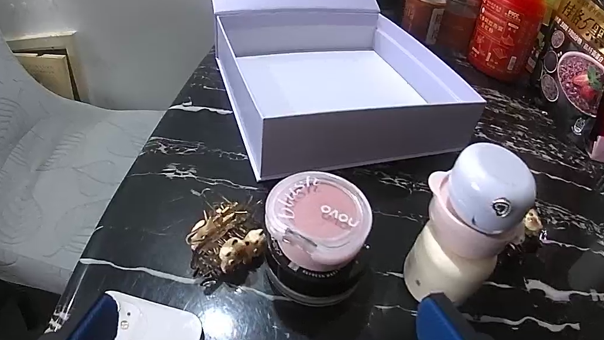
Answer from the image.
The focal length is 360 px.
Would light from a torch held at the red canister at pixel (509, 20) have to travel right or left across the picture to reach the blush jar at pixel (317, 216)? left
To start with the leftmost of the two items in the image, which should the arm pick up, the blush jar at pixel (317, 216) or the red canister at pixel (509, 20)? the blush jar
